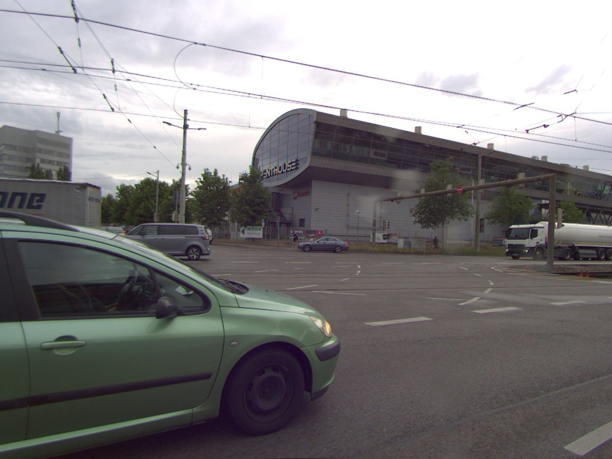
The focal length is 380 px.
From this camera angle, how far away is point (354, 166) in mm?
50942

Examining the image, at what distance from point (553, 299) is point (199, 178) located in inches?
1852

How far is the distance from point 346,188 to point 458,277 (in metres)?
40.3

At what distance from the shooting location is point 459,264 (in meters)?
22.1

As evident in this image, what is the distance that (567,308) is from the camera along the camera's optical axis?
8956 millimetres

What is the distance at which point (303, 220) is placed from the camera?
53506 mm

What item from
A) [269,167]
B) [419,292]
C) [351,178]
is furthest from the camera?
[269,167]

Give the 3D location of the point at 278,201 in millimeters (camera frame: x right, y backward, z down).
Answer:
(-4410, -60501, -4404)

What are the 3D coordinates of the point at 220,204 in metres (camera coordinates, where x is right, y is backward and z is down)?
(-11.53, -50.70, -3.32)

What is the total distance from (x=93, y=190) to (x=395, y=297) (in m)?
18.9

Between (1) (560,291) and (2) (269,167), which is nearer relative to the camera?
(1) (560,291)

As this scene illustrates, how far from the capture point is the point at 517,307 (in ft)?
28.6

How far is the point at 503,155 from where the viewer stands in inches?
2541

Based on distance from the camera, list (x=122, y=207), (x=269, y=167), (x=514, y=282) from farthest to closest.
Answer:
(x=122, y=207), (x=269, y=167), (x=514, y=282)

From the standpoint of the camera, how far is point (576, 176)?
7732cm

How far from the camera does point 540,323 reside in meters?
6.98

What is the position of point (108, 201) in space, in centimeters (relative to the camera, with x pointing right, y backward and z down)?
(-1243, -2359, -167)

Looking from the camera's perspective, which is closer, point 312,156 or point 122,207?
point 312,156

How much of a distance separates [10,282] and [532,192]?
82378 mm

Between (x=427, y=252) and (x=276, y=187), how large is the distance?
97.4 feet

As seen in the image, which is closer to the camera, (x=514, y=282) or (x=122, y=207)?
(x=514, y=282)

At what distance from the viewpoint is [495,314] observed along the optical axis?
25.2 ft

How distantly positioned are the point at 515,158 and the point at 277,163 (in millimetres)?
42189
